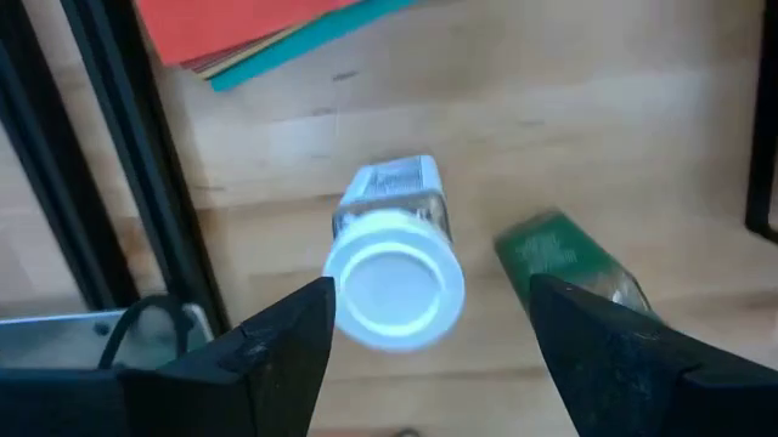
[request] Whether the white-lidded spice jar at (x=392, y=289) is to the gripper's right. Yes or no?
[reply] no
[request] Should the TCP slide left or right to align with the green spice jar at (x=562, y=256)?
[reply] right
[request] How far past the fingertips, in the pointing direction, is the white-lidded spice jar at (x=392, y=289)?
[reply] roughly 7 mm
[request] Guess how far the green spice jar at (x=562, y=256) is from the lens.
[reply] roughly 172 mm
